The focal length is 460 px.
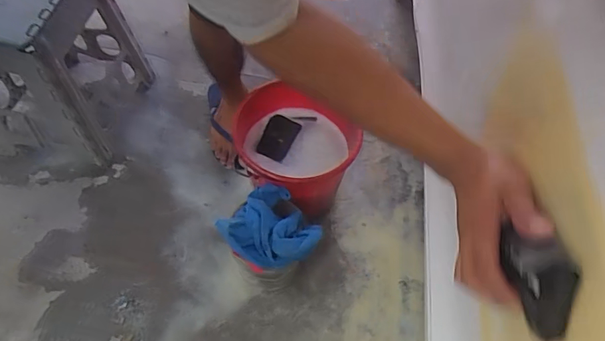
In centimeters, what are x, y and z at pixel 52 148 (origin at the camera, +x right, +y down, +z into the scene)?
(-60.6, -5.3, 112.7)

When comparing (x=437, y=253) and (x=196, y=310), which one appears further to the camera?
(x=196, y=310)

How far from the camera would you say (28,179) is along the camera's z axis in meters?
1.134

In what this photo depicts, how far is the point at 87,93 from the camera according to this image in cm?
109.5

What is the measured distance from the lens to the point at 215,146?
118.3 cm

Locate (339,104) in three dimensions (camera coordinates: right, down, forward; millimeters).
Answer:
(38, -69, 480)

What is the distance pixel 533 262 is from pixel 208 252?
83.4 centimetres

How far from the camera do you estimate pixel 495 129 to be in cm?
51.9

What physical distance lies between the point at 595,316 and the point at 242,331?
31.85 inches

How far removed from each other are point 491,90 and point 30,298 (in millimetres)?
999

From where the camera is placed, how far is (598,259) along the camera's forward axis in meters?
0.315

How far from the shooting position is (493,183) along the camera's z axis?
41.4 centimetres

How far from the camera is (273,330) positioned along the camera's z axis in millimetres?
1013

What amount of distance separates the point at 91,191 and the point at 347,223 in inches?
24.54

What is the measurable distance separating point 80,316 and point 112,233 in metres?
0.201

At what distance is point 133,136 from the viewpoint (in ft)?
3.870

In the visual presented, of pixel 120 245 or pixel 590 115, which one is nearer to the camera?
pixel 590 115

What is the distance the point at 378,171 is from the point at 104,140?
698 millimetres

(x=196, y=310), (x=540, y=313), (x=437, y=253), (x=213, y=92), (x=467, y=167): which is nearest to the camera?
(x=540, y=313)

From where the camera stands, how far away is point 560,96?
0.407 m

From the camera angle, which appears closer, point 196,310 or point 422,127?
point 422,127

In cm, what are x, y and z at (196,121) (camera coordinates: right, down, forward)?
(-30.4, -14.1, 132.5)

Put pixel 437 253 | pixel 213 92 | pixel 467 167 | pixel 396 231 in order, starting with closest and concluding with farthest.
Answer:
pixel 467 167 → pixel 437 253 → pixel 396 231 → pixel 213 92
